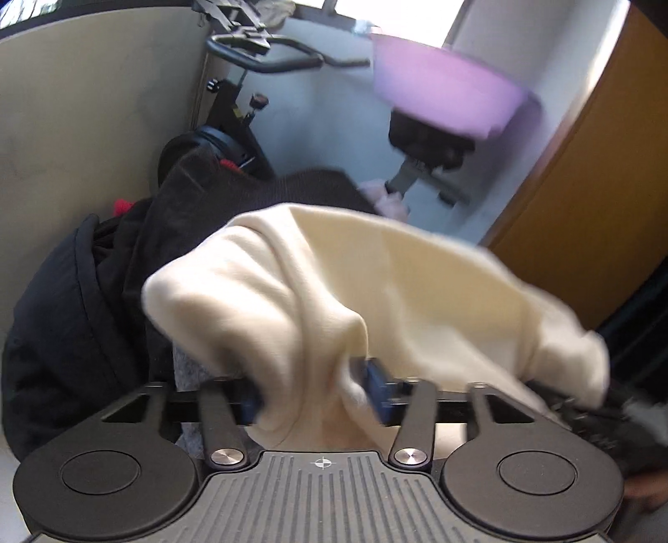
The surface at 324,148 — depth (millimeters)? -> About 983 millimeters.
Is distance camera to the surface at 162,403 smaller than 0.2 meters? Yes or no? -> Yes.
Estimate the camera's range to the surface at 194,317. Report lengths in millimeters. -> About 99 millimeters.
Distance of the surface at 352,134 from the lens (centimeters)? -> About 90.8 centimeters.
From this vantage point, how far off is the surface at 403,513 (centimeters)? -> About 4.2 centimeters.
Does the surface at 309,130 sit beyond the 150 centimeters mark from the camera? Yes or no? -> No.
